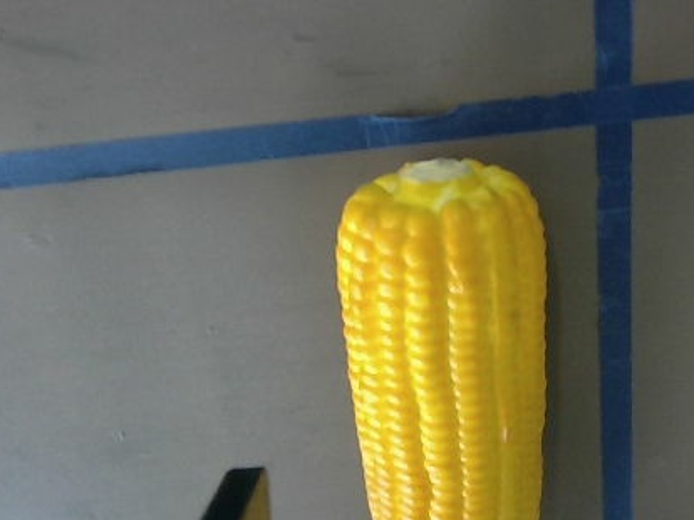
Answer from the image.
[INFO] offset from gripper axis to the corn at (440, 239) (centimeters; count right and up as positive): -1.2, 4.8
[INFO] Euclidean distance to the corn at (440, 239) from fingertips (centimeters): 5.3
